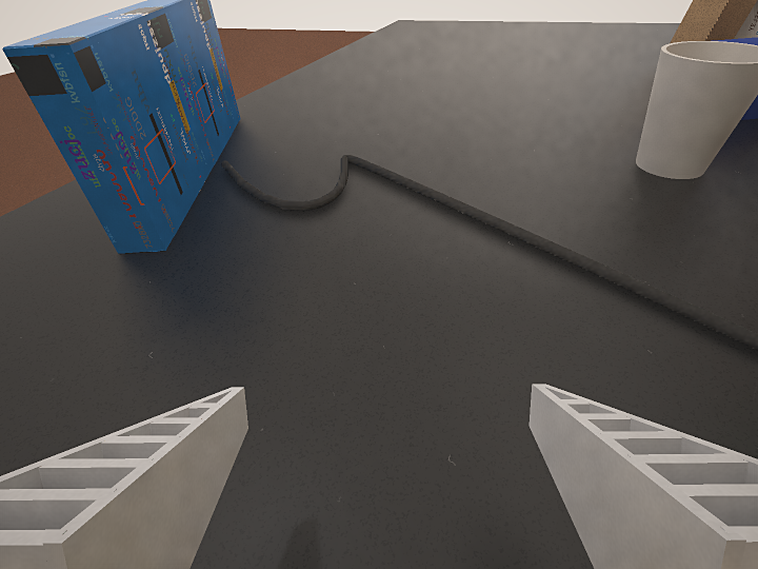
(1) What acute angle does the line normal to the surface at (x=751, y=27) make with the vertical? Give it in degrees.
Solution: Roughly 90 deg
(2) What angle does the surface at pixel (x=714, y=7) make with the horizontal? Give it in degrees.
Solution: Roughly 76 deg
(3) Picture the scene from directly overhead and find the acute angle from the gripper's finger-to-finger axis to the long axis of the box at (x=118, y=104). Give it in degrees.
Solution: Roughly 86 deg
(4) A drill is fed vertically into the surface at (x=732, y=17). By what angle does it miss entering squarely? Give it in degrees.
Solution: Roughly 90 deg
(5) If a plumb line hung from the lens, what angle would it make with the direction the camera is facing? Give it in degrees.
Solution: Roughly 49 deg
